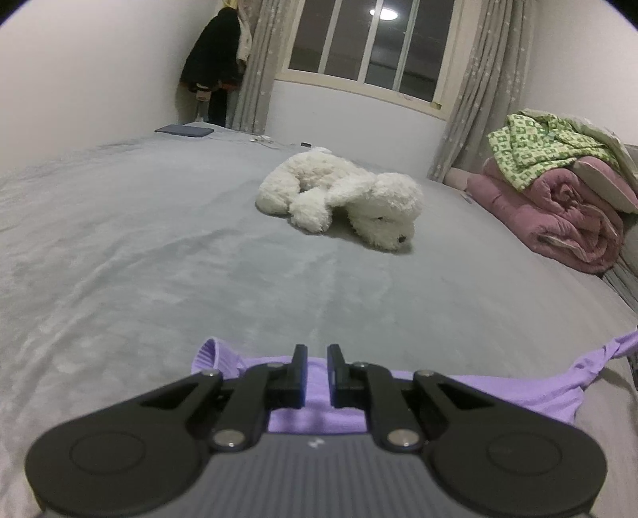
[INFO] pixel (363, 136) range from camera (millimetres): 2177
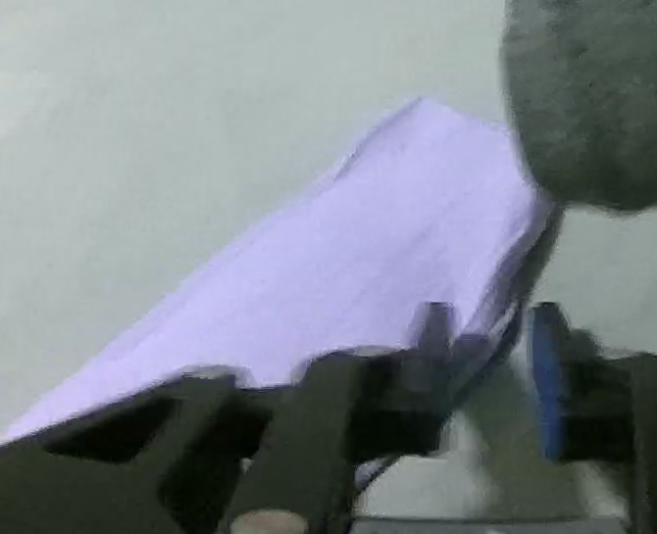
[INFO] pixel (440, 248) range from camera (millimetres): 186
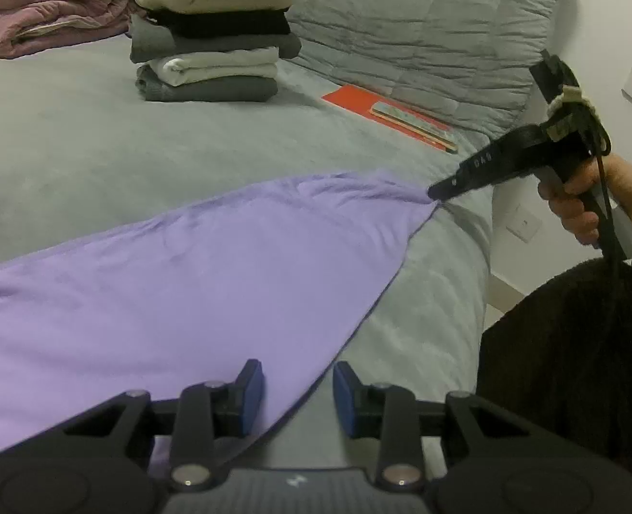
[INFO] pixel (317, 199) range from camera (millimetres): 292
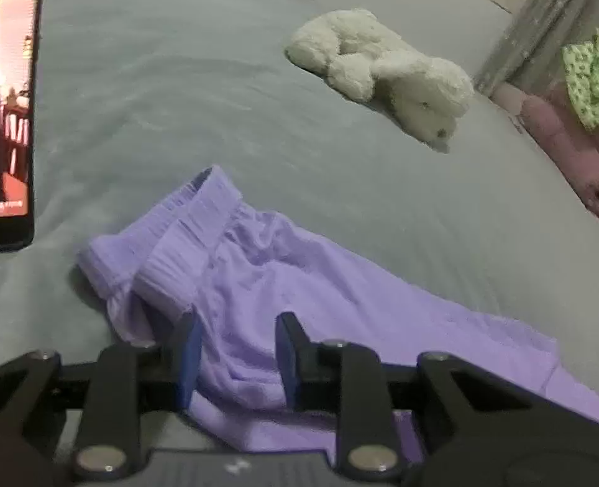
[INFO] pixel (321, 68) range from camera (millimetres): 616
